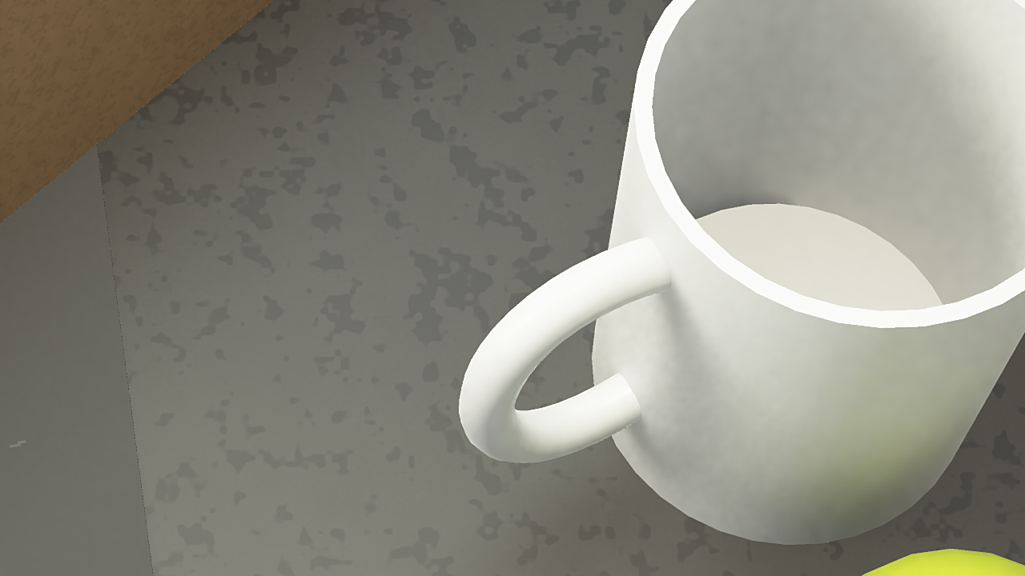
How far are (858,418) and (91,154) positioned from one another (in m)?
0.18

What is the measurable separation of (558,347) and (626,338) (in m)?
0.05

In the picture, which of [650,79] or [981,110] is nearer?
[650,79]

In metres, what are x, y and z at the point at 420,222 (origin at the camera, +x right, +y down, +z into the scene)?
(-0.020, -0.014, 0.460)

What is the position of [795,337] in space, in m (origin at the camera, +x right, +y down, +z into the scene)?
(0.046, 0.008, 0.351)

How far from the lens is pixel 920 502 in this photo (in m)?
0.43

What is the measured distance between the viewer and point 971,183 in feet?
1.37

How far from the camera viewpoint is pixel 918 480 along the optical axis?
0.42 meters

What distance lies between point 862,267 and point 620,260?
4.32 inches

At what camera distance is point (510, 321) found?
0.36 metres

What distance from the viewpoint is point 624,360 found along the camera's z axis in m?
0.41

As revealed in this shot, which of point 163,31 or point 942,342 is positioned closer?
point 942,342

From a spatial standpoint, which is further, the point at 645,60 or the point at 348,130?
the point at 348,130

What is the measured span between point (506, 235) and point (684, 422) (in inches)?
3.06

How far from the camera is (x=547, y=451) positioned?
40.5 cm

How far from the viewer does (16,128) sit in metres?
0.43

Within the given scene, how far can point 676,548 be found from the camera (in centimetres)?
42.8

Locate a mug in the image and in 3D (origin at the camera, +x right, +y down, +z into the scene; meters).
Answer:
[822,207], at (0.066, -0.017, 0.459)
